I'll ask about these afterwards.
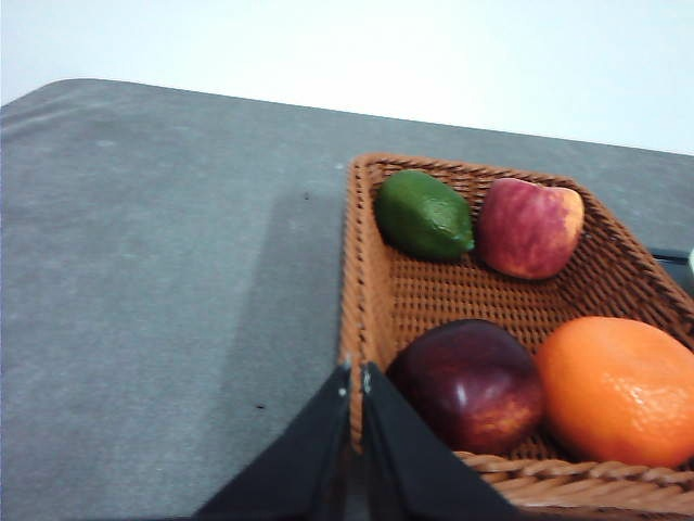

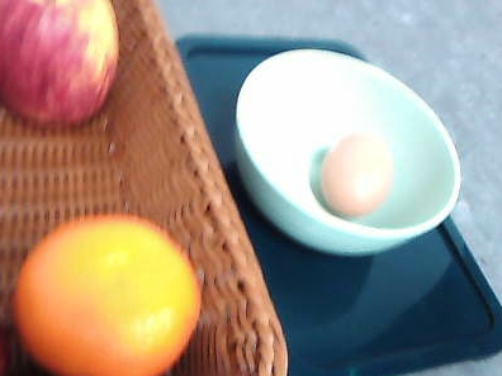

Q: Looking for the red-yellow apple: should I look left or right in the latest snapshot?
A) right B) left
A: B)
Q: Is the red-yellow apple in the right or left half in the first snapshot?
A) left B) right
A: B)
